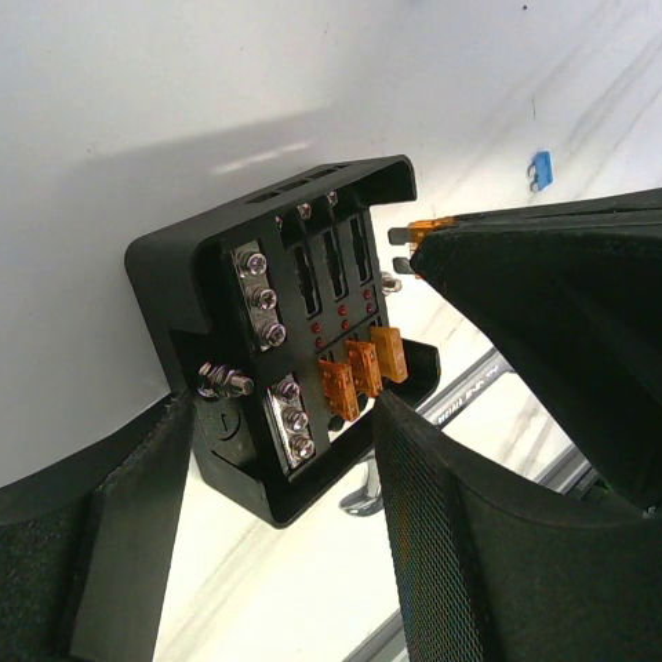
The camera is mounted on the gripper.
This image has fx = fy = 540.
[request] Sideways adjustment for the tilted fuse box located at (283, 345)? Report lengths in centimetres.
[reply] Right by 0.6cm
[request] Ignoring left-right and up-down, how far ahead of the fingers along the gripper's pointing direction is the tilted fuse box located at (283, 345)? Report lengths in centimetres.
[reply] About 1.1cm
